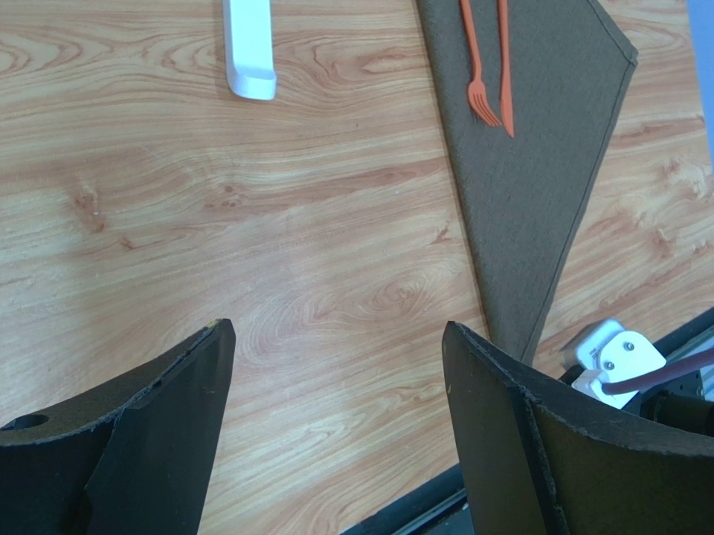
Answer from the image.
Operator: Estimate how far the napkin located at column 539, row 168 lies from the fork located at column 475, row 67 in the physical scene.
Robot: 124 millimetres
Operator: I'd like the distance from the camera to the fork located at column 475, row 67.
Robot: 461 millimetres
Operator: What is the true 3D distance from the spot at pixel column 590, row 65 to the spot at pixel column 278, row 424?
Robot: 515 millimetres
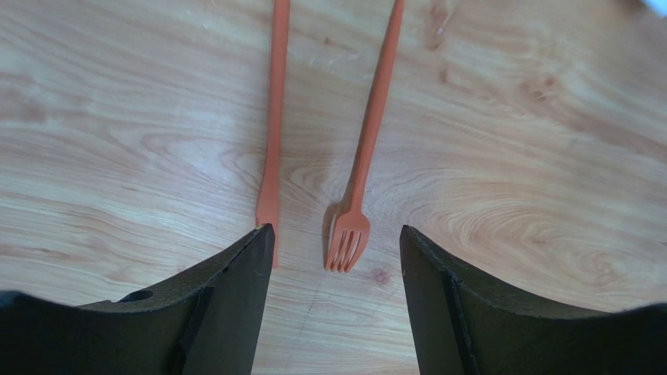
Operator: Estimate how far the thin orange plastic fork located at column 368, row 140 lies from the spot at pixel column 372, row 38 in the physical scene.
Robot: 60 millimetres
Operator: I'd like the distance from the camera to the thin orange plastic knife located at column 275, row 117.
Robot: 200 millimetres
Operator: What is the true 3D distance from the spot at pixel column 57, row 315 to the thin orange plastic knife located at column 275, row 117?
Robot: 171 millimetres
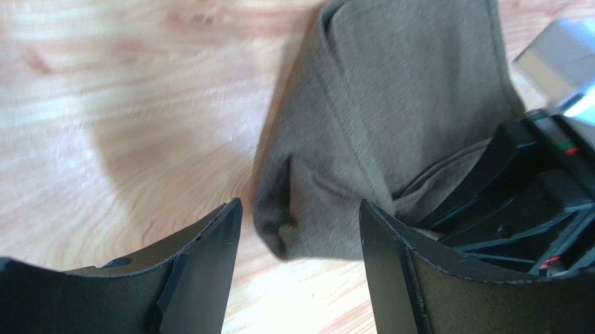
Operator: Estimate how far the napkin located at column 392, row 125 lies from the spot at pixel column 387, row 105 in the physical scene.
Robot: 16 millimetres
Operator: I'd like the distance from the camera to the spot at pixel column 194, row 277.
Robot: 84 millimetres
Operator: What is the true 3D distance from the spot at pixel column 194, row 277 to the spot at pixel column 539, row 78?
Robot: 157 millimetres
